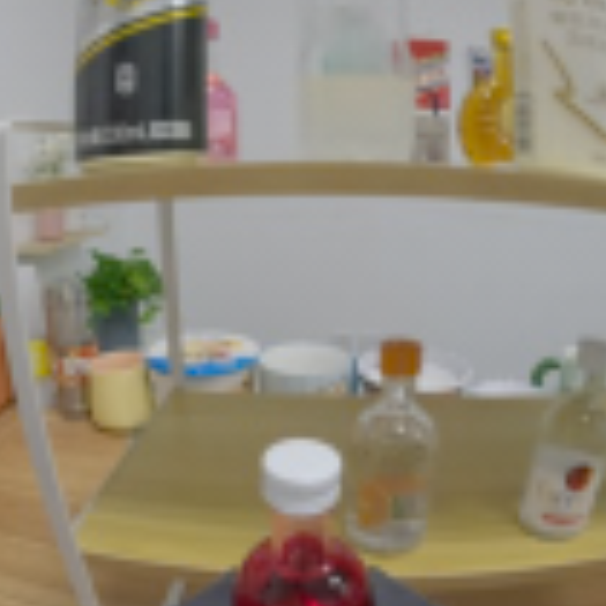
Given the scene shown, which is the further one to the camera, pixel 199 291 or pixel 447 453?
pixel 199 291

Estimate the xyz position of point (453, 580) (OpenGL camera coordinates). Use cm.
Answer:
(6.8, -12.3, -19.4)

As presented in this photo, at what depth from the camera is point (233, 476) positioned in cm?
27.4

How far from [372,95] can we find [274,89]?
186.2cm

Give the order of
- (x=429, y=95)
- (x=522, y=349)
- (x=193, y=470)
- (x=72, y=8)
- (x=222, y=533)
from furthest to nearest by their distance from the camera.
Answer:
(x=522, y=349) > (x=429, y=95) > (x=72, y=8) > (x=193, y=470) > (x=222, y=533)

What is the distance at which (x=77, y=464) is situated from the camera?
1.788 feet

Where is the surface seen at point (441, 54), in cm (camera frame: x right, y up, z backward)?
(55.1, 99.1, -177.9)

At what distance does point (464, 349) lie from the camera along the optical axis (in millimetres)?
2048

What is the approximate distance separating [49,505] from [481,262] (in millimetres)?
1973

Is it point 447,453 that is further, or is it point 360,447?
point 447,453

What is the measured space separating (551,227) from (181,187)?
206.8cm

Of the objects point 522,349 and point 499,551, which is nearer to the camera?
point 499,551

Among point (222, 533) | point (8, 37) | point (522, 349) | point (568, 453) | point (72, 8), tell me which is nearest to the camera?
point (568, 453)

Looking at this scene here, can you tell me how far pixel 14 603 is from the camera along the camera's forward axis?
31.8cm

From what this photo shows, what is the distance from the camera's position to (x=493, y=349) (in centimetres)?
204.0

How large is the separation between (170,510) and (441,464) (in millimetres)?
159

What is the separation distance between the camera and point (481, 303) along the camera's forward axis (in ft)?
6.555

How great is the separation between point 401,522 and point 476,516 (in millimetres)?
58

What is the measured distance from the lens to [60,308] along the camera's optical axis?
2.064 feet

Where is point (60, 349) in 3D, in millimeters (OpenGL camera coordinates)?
(-334, -61, -638)

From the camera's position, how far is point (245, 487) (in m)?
0.265

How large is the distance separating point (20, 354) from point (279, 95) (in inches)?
74.21

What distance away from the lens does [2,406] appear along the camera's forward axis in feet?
2.207
